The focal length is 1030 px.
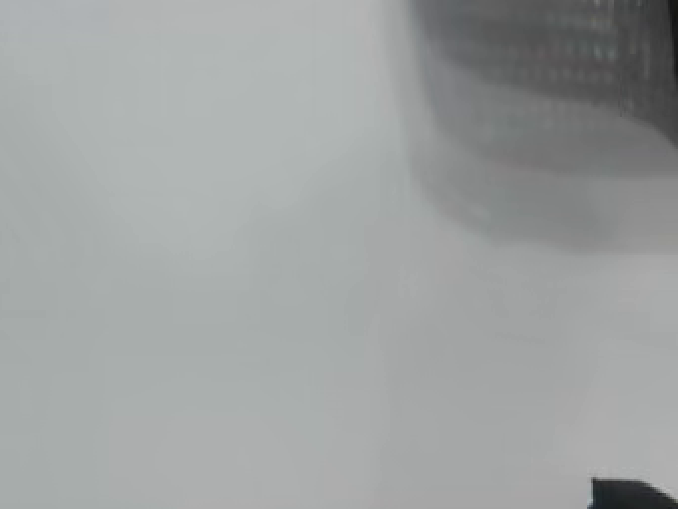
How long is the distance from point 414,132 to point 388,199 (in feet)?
0.092

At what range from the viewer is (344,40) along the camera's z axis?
0.380 meters

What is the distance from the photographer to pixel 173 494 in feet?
1.039

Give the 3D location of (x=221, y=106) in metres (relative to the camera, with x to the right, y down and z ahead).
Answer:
(-0.042, -0.052, 0.365)

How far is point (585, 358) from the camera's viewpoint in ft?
1.155

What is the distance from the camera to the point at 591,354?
353mm

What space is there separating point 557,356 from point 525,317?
0.055 feet

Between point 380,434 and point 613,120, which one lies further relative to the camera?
point 613,120

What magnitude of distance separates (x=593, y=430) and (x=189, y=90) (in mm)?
180

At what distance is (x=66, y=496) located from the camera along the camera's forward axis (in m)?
0.312

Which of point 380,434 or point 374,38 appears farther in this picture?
point 374,38

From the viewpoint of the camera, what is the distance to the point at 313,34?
1.243 ft

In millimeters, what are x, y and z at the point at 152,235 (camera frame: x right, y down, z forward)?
(-63, -6, 345)

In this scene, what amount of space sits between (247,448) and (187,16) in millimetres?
158

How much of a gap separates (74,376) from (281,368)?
0.221ft

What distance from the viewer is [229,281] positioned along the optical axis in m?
0.343

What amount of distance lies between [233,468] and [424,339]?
0.254 feet

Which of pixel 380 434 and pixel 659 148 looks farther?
pixel 659 148

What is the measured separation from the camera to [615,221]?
1.215ft

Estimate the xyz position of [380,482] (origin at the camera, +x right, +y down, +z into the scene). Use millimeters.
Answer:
(13, 73, 328)

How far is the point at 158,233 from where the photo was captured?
34.6cm
